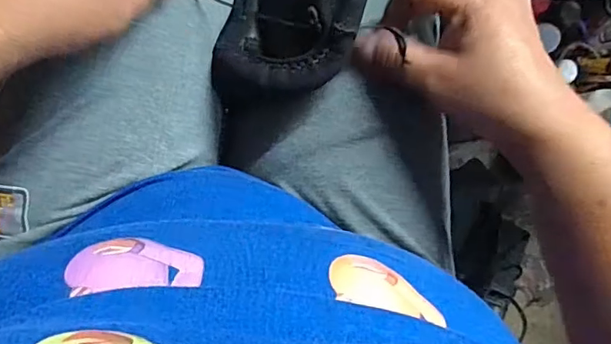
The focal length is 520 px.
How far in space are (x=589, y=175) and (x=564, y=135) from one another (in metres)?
0.023

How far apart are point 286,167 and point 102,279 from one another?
0.165 metres

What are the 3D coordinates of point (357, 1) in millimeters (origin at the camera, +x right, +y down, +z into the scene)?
(30, -102, 311)

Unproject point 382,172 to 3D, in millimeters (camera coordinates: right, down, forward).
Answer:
(47, 0, 331)

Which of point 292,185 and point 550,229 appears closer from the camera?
point 550,229

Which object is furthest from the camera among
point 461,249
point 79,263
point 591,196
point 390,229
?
point 461,249

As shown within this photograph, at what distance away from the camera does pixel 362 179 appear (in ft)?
1.087

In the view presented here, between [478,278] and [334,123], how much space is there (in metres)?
0.555

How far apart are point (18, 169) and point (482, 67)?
0.265m

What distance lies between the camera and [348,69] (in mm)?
332

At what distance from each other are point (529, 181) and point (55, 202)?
0.266m

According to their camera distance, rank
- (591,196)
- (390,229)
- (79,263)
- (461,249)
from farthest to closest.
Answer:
(461,249) > (390,229) > (591,196) > (79,263)

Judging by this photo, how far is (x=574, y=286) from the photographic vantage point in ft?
0.946

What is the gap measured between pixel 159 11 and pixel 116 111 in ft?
0.218

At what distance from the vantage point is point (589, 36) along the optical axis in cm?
74.8

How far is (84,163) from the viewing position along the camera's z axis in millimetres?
292

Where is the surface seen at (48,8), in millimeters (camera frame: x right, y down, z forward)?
(-115, -73, 220)

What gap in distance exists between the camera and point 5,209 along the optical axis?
0.285 metres

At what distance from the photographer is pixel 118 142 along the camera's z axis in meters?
0.300

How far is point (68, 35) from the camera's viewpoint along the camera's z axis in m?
0.233

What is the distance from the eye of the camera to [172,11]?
0.310 meters

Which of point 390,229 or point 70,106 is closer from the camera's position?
point 70,106

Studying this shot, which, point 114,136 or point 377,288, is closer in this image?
point 377,288
